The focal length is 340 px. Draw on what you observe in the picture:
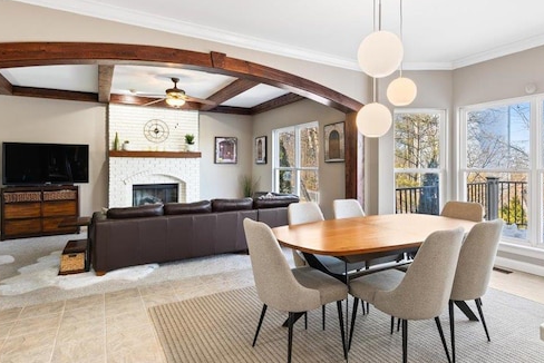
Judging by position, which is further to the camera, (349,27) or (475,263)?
(349,27)

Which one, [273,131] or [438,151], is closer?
[438,151]

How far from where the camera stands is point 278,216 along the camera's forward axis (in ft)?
15.9

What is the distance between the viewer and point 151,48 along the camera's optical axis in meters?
3.29

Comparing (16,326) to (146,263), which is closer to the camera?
(16,326)

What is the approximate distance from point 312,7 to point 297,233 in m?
2.03

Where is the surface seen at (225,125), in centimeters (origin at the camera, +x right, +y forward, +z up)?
(-110, 808, 137)

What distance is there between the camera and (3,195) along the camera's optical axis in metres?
5.68

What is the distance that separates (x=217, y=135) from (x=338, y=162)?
357cm

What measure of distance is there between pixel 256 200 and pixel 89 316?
2433mm

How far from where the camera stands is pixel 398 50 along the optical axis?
6.94 feet

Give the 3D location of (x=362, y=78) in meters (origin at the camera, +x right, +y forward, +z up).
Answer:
(1.31, 4.68, 1.49)

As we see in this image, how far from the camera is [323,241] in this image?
88.4 inches

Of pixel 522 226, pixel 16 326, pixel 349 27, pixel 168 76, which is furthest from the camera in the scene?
pixel 168 76

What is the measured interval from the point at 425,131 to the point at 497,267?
199 cm

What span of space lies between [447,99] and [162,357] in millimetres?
4589

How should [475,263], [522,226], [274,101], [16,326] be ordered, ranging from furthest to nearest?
[274,101]
[522,226]
[16,326]
[475,263]

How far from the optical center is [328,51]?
4170mm

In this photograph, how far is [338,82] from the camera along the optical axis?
4.47 metres

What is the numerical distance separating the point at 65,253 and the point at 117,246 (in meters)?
0.64

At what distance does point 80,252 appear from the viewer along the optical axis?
4076mm

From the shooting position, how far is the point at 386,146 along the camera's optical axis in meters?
4.70

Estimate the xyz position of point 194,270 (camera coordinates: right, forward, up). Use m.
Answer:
(-0.92, 4.13, -1.05)
